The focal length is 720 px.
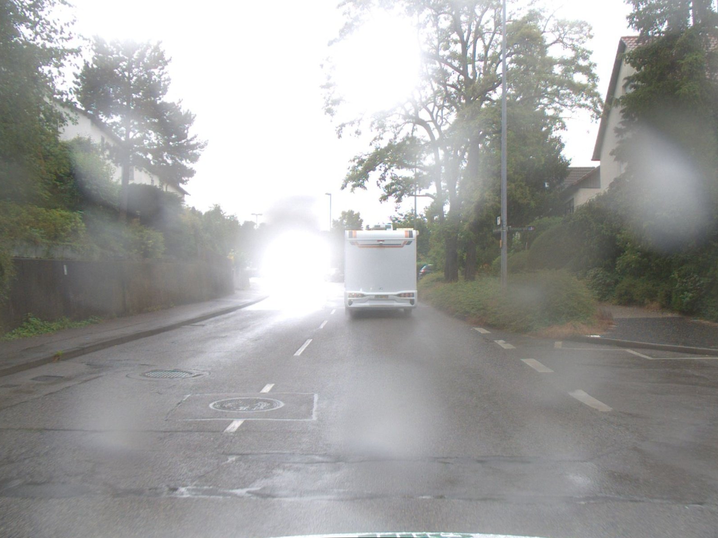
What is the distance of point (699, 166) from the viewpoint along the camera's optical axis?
18672 millimetres

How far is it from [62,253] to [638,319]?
47.8 feet

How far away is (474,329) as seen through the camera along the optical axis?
1755cm

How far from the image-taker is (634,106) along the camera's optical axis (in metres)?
21.8

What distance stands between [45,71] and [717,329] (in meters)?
14.8

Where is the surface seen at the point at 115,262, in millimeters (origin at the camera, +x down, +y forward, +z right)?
(-181, 21334, -7109)

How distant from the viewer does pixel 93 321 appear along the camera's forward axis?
1862 cm

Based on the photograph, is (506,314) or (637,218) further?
(637,218)

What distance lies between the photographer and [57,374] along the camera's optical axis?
10.8 m

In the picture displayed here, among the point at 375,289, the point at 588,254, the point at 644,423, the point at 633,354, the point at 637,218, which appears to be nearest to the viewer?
the point at 644,423

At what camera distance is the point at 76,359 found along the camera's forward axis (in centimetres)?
1262

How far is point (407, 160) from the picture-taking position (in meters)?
30.8

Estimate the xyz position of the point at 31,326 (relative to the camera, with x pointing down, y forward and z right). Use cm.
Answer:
(114, 1532, -684)

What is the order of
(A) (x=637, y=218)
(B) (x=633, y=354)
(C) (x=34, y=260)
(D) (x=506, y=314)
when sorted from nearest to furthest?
(B) (x=633, y=354) → (C) (x=34, y=260) → (D) (x=506, y=314) → (A) (x=637, y=218)

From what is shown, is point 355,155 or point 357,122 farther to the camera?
point 357,122

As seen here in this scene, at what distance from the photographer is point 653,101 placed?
2034cm

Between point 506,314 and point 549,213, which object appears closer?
point 506,314

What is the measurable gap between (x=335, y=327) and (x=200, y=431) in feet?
39.2

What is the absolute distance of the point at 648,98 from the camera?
2023 centimetres

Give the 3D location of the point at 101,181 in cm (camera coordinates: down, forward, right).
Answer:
(-248, 2175, -767)

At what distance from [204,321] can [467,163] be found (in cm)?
1557

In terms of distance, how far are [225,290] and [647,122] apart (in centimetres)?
2231

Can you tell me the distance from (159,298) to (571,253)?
1735cm
